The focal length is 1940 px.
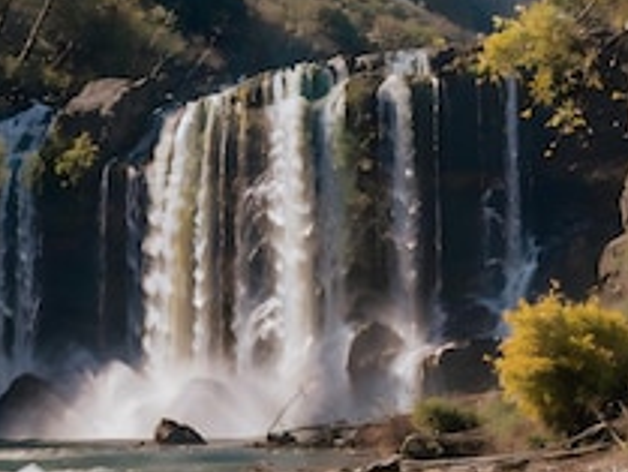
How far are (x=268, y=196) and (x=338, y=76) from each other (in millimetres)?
4222

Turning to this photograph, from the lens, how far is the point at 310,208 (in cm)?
5525

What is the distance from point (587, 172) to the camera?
5364 centimetres

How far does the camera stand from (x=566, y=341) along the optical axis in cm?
2743

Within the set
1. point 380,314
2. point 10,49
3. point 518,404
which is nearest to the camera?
point 518,404

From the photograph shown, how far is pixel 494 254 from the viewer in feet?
178

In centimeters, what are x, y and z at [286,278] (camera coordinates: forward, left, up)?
(5534, 78, -120)

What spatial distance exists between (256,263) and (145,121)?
24.5 feet

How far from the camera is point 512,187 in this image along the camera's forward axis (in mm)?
54269

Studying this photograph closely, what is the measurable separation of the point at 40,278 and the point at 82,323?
6.96 feet

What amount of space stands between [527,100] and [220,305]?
10586 millimetres

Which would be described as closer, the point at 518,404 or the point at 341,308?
the point at 518,404

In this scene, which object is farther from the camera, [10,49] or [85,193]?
[10,49]

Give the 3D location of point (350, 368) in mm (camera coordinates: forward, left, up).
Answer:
(52061, -956, -3535)

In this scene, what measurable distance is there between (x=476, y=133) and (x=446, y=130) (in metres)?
0.84

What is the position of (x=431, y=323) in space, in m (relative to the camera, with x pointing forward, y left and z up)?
(53.97, -3.23, -2.41)

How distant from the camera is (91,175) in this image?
59.6m

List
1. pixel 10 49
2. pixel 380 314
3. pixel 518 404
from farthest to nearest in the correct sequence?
pixel 10 49 > pixel 380 314 > pixel 518 404

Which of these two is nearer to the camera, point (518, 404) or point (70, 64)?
point (518, 404)

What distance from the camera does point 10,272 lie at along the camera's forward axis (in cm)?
6022

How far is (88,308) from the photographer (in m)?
59.2

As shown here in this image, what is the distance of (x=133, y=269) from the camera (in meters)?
58.8

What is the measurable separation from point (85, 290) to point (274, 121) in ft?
26.8
